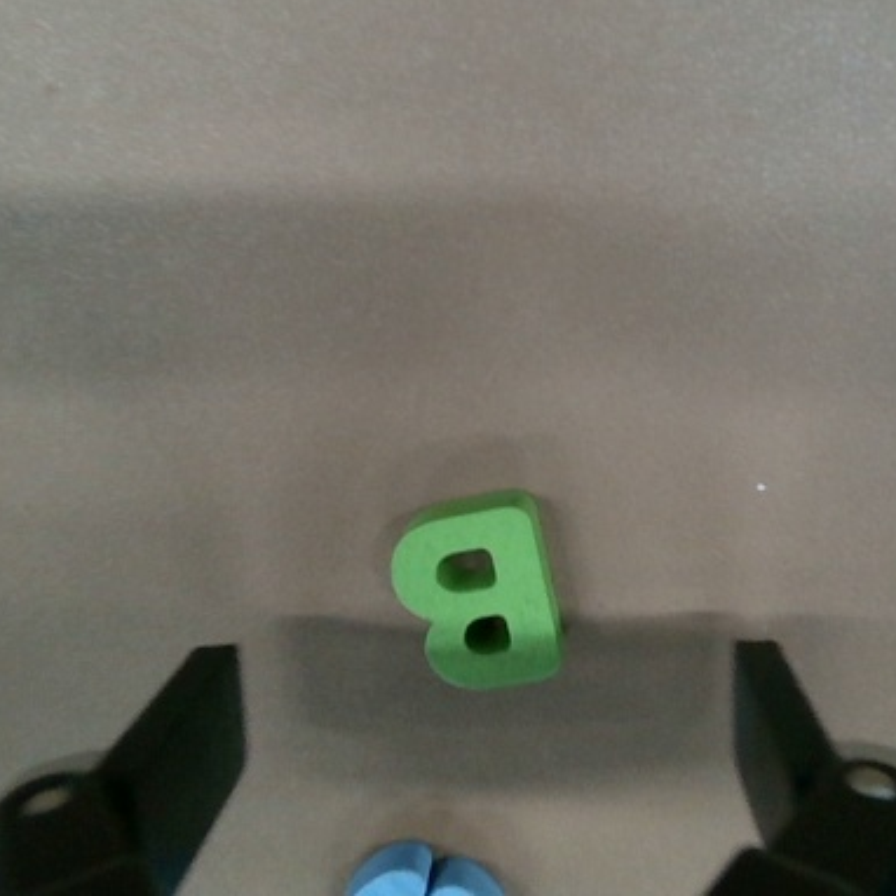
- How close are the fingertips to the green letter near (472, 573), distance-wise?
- Something like 21 mm.
